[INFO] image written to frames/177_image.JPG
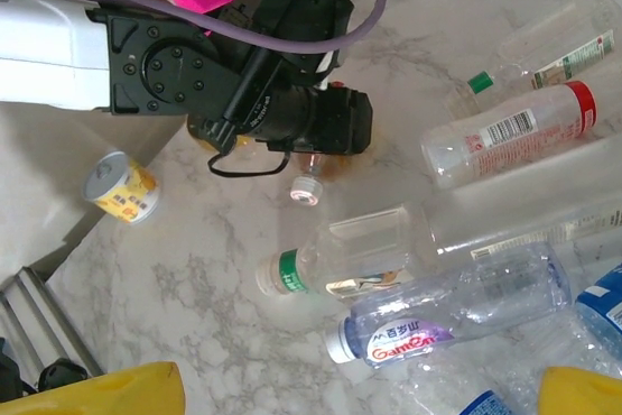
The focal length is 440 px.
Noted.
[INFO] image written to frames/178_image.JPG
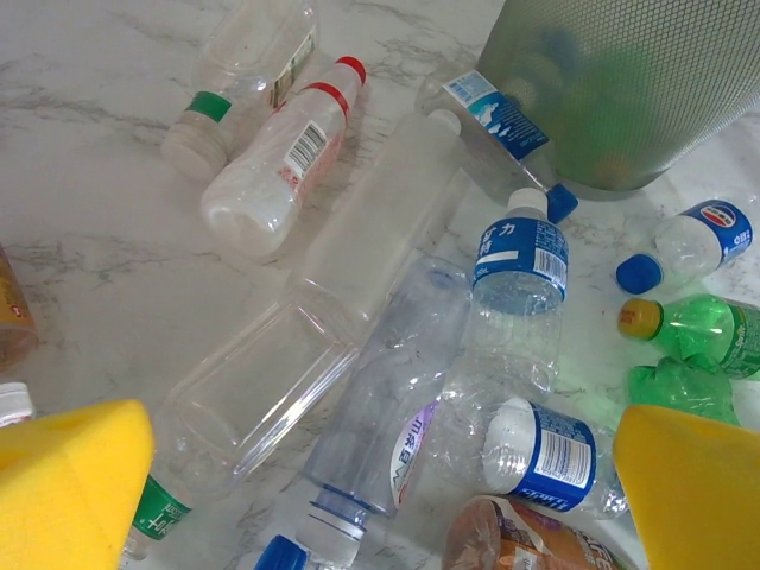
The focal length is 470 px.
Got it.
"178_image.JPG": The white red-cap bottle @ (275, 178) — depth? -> 28.3 cm
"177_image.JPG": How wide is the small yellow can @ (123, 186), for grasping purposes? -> 8.9 cm
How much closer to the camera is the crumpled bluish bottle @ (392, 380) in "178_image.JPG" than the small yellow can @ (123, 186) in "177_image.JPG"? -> 27.8 cm
